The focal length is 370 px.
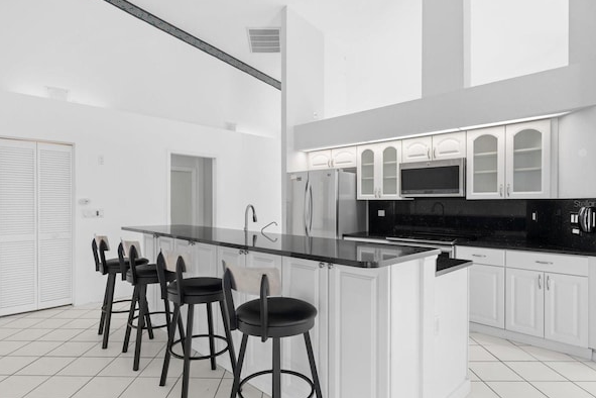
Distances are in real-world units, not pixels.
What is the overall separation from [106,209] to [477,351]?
4.61 metres

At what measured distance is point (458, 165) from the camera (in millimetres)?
4158

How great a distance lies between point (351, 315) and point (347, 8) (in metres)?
4.54

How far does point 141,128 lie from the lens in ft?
17.3

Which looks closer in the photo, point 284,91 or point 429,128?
point 429,128

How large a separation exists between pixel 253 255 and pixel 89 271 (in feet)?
10.6

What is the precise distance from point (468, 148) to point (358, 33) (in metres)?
2.81

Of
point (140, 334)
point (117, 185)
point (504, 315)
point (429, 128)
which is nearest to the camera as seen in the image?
point (140, 334)

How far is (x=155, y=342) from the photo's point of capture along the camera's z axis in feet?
11.2

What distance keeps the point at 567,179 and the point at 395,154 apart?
72.5 inches

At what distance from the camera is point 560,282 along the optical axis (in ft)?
10.6

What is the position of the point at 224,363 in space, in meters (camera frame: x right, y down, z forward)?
(-0.59, 1.30, 2.88)

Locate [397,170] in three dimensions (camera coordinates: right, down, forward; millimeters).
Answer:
(1273, -365, 4732)

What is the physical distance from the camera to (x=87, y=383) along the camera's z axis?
104 inches

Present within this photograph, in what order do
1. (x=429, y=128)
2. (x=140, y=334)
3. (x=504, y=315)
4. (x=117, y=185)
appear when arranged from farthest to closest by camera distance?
(x=117, y=185) > (x=429, y=128) > (x=504, y=315) > (x=140, y=334)

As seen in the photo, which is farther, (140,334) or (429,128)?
(429,128)

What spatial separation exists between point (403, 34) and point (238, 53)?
287cm

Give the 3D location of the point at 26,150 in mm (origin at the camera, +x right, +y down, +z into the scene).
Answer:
(-3220, -579, 4291)

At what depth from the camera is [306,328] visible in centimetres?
188

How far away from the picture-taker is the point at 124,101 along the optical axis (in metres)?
5.28

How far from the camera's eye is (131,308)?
10.3 feet

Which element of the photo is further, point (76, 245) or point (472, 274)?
point (76, 245)

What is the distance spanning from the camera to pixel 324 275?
2.14 metres
